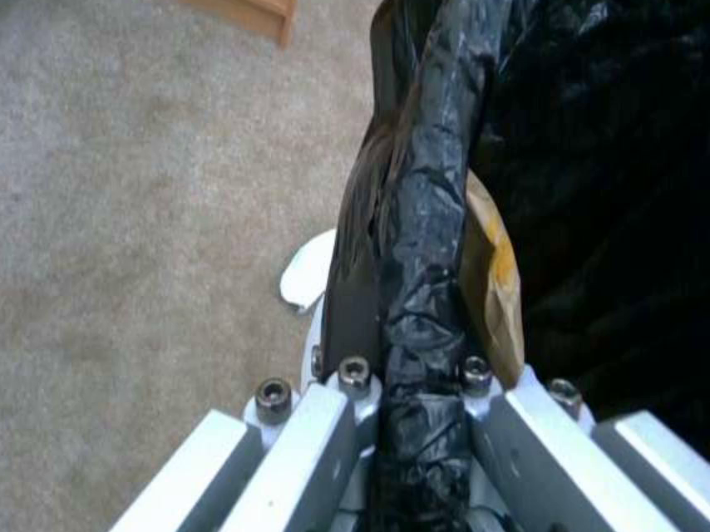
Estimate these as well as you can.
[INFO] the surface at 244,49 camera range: 32.0 in
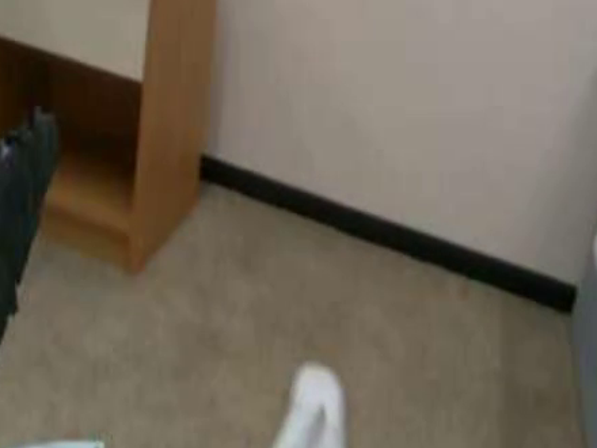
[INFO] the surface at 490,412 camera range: 44.6 in
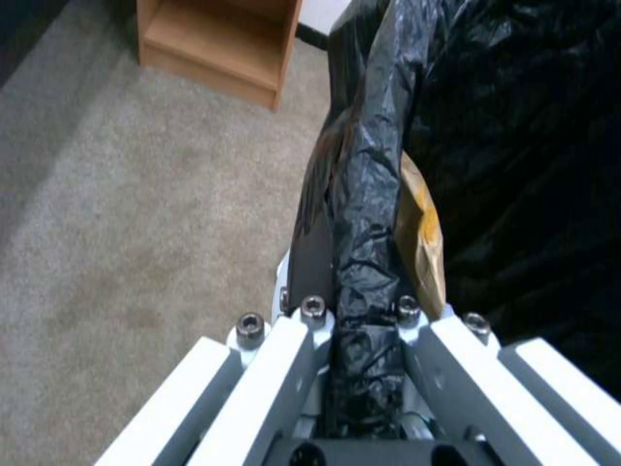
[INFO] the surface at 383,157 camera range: 4.3 in
